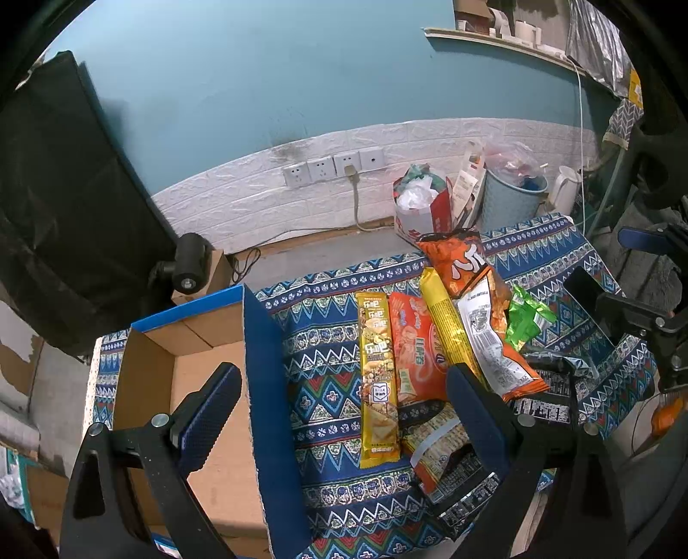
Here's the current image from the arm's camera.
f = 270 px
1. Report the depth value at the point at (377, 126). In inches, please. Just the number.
27.7
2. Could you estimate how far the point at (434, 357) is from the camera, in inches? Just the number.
11.9
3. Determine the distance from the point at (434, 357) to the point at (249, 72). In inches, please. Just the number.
31.6
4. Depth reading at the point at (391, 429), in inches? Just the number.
9.9
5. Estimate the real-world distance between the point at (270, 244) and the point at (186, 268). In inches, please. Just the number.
14.1
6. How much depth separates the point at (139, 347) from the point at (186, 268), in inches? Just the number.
18.5
